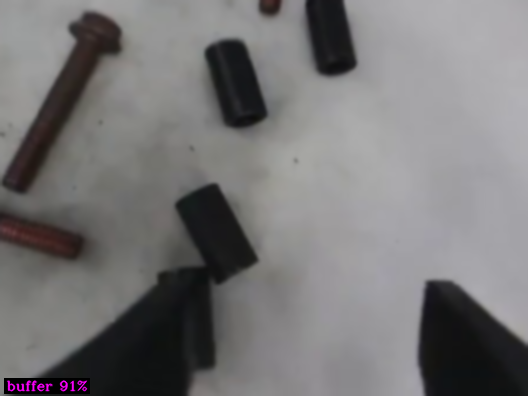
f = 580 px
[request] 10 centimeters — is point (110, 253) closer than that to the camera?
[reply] nope
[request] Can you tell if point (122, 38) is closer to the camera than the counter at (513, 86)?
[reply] yep
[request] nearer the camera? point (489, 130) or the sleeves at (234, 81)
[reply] sleeves at (234, 81)
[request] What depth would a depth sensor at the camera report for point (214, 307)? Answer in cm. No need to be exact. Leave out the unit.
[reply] 22
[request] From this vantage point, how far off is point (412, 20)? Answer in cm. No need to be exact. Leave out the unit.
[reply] 27
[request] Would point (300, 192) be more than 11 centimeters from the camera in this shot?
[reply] yep
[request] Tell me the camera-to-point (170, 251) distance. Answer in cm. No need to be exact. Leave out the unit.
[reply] 22
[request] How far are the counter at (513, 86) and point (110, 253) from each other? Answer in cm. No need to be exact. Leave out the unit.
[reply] 20
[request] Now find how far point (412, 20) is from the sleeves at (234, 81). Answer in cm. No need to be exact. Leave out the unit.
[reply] 10
